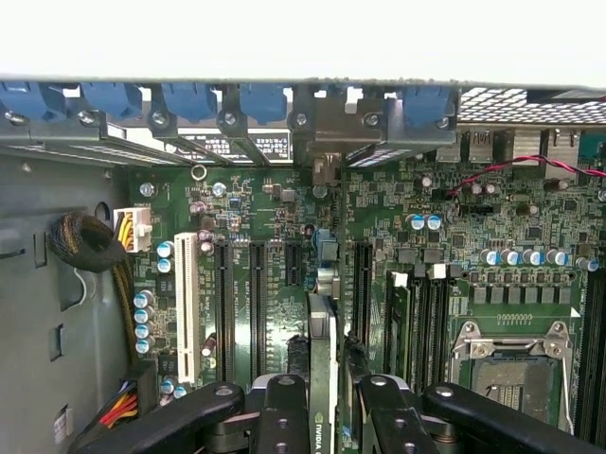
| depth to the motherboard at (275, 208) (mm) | 218 |
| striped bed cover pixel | Striped bed cover not found. |
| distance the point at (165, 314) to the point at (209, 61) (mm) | 187 |
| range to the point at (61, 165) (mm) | 162 |
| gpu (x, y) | (323, 351) |
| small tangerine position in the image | Can't see any small tangerine. |
